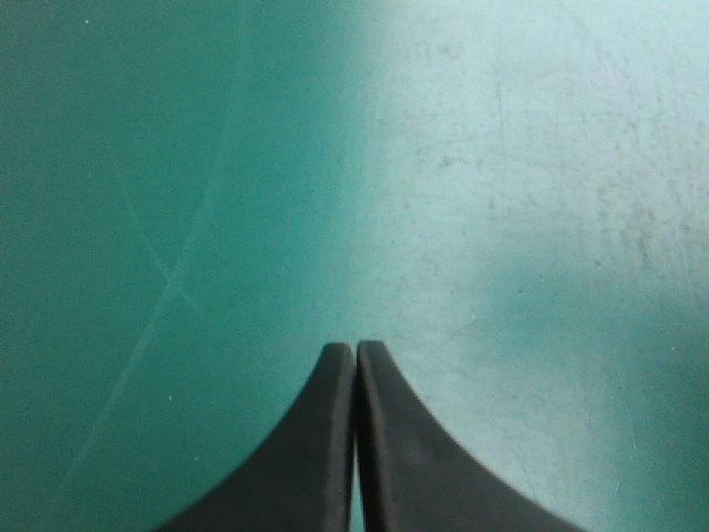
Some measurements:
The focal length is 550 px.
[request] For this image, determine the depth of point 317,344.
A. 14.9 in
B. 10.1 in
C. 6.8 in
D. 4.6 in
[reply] B. 10.1 in
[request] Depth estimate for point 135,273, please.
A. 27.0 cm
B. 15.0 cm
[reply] A. 27.0 cm
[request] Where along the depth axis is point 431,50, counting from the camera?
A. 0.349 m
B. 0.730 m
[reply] A. 0.349 m
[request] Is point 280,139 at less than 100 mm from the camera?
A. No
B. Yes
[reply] A. No
